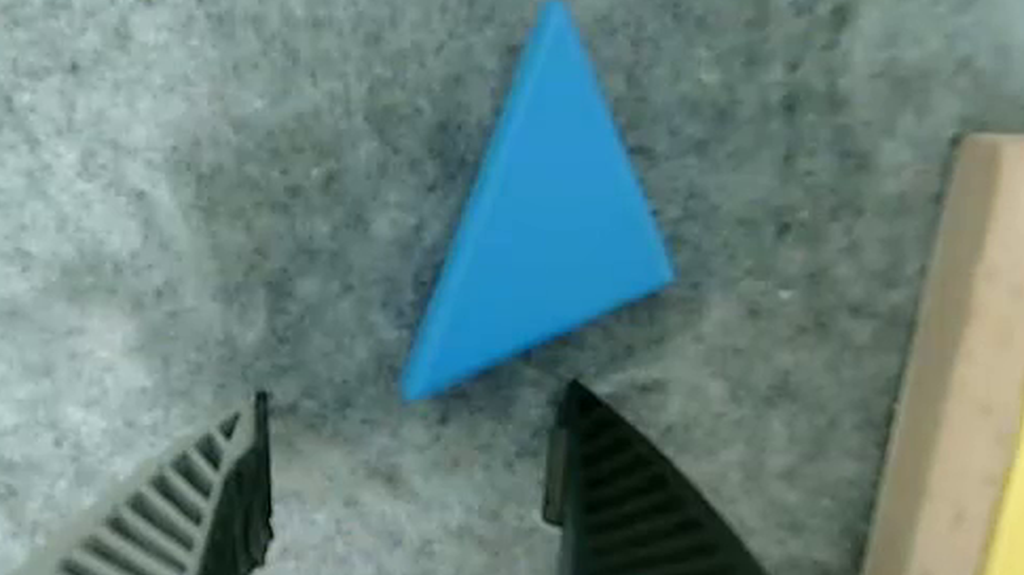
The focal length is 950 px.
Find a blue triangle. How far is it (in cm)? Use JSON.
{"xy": [557, 244], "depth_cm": 10.7}
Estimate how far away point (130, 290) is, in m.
0.116
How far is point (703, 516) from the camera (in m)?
0.099
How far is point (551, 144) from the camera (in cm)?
10.5
